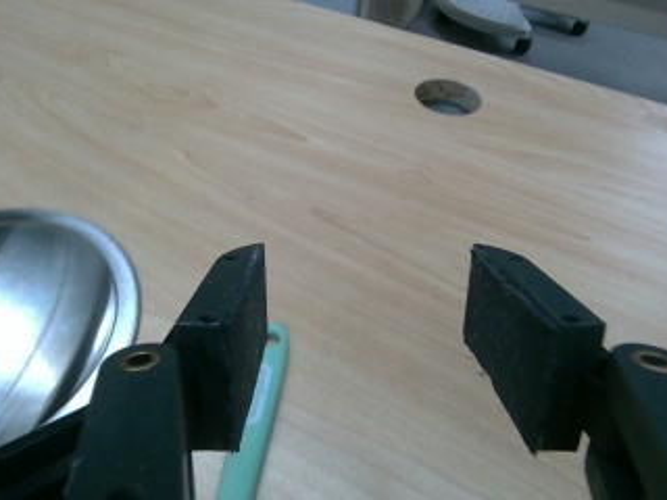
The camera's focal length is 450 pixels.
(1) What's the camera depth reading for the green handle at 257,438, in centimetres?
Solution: 16.7 cm
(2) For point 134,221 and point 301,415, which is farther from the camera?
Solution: point 134,221
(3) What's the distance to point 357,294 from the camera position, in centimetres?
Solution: 21.5 cm
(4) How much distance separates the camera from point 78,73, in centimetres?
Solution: 32.6 cm
